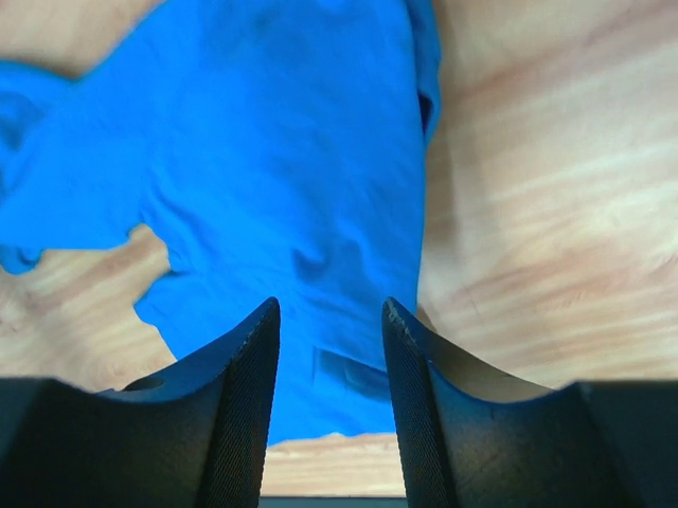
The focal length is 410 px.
Query: The spot at pixel 158,141 nearer to the lens than the spot at pixel 313,156? Reply YES or NO.
Result: NO.
Query: Which is closest to the camera between the spot at pixel 473,393 and the spot at pixel 412,210?
Result: The spot at pixel 473,393.
Query: the spot at pixel 436,421 further from lens than the spot at pixel 349,269
Reply YES or NO.
Result: NO.
